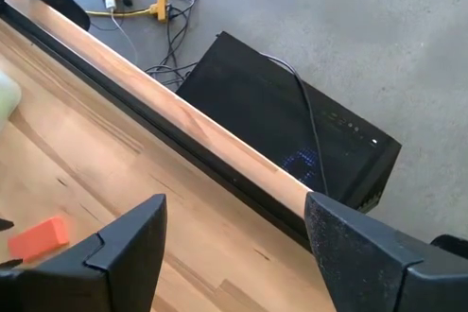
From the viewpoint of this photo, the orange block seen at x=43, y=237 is 33.0 centimeters away.
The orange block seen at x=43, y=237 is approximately 3.1 centimeters in width.
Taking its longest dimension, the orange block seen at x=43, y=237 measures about 6.6 centimeters.
